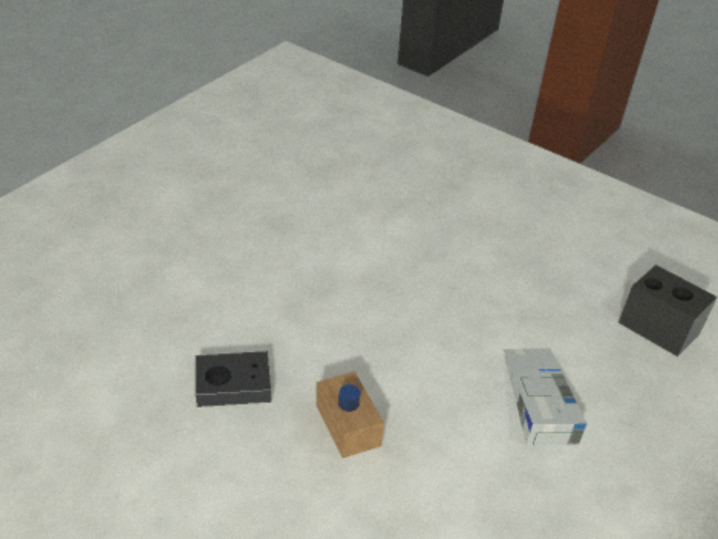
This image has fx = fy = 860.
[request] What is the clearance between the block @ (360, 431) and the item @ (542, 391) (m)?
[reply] 0.136
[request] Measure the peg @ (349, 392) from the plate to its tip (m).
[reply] 0.016
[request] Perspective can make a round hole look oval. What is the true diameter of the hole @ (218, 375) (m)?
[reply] 0.026
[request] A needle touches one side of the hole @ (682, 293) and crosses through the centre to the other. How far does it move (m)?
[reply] 0.021
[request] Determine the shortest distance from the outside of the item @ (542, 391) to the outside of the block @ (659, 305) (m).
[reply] 0.088
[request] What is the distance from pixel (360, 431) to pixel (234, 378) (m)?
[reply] 0.142
